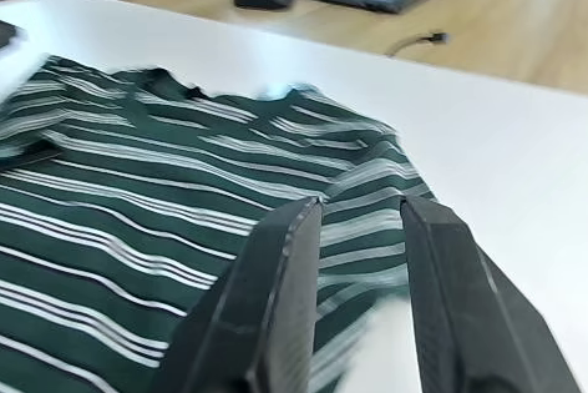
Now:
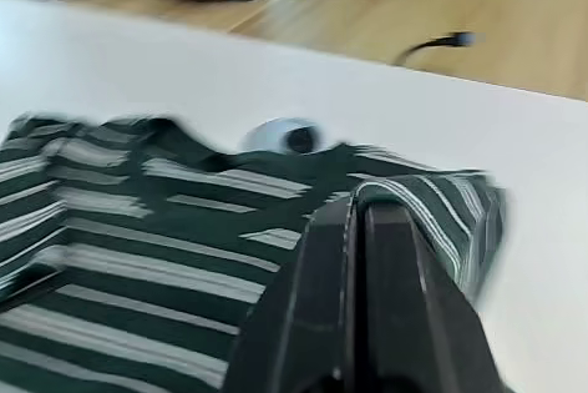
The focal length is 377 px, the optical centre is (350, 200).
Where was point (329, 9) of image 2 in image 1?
[341, 22]
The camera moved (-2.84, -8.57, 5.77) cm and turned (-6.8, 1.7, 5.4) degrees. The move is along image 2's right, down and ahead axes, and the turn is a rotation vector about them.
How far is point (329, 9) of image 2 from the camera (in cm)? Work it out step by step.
Same point in image 1: (341, 22)
Lens distortion: small
With the camera's turn undone = (341, 22) rotated by (6.8, -1.7, -5.4) degrees = (309, -34)
Disparity in y = -34 - 9 = -43 px
Pixels from centre = -34 - 200 = -234 px
Depth = (focal length × move down - pixels from centre × move ahead) / disparity = (377 × (-8.57) - (-234) × 5.77) / (-43) = (-3230.89 - (-1350.18)) / (-43) = -1880.71 / (-43) = 43.7 cm
